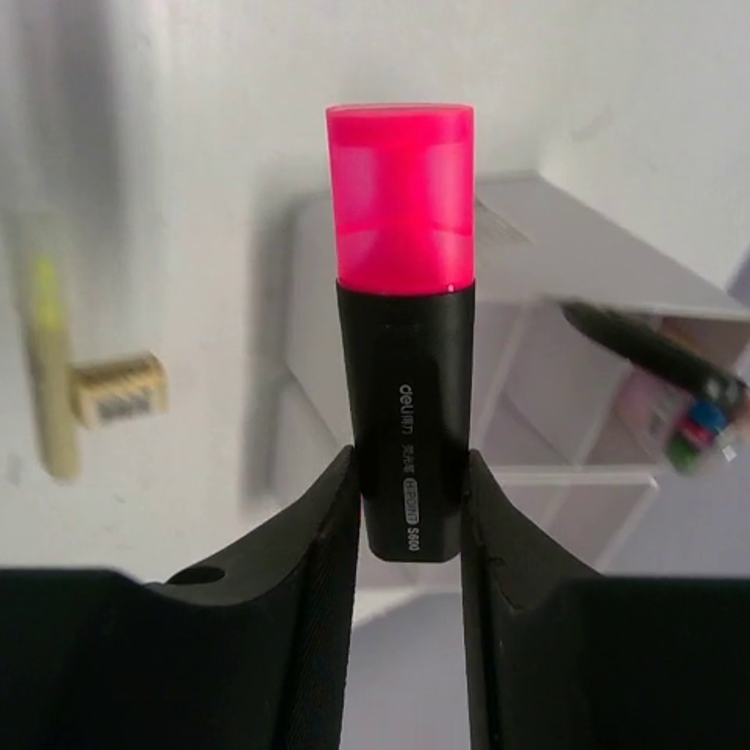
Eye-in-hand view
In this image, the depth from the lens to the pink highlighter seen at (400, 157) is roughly 0.098 m.
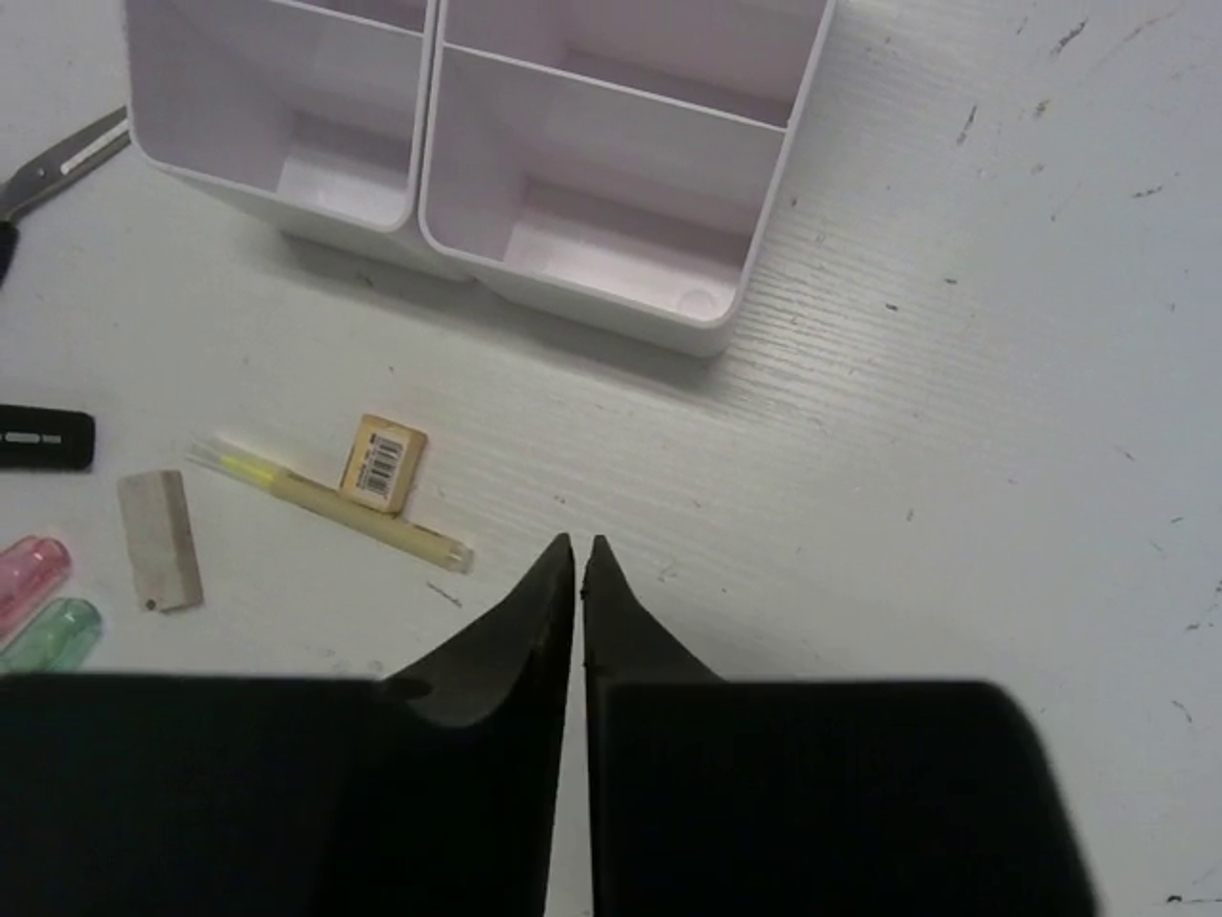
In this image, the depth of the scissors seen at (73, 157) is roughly 0.305 m.
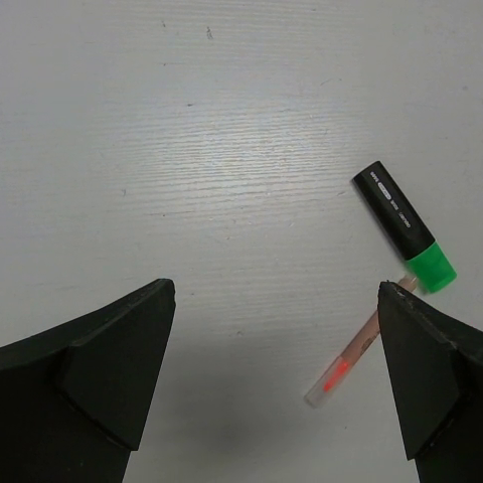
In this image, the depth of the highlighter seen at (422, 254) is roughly 0.286 m.
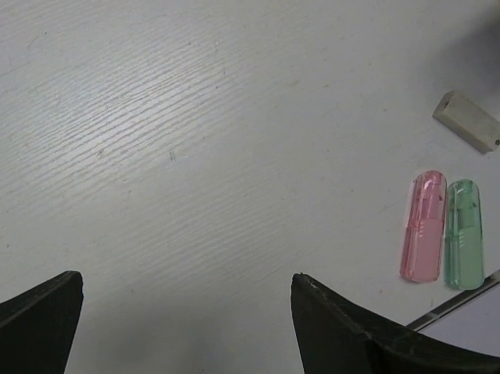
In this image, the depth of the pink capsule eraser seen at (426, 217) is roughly 0.288 m.
